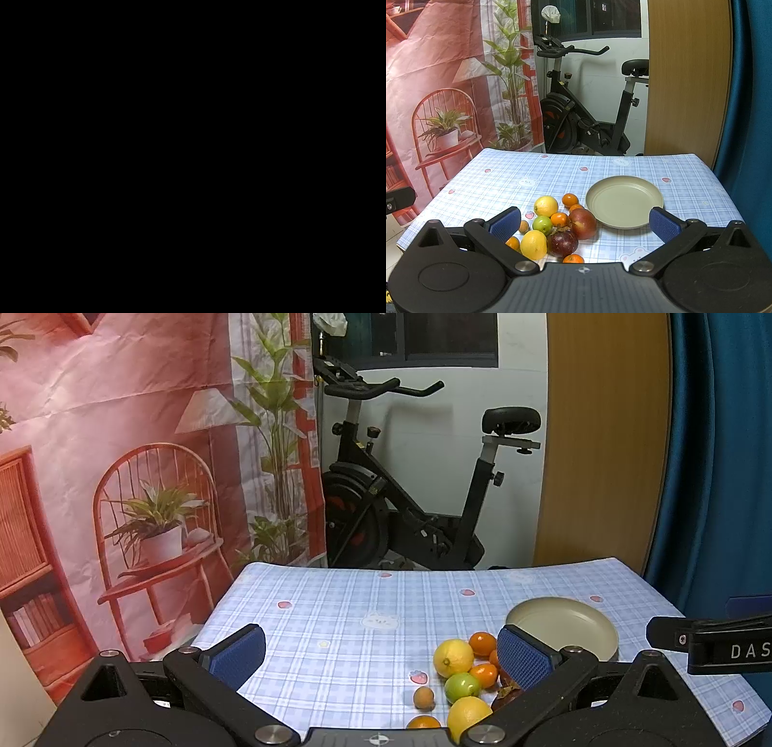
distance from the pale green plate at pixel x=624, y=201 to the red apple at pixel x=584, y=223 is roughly 15.5 cm
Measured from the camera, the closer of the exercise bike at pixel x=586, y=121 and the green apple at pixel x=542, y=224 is the green apple.
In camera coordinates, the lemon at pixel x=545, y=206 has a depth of 44.7 cm.
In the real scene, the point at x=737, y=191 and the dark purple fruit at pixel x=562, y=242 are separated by 56.1 cm, point to point.
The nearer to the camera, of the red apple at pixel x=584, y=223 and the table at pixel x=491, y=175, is the red apple.
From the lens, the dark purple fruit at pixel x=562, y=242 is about 35.8 cm away.
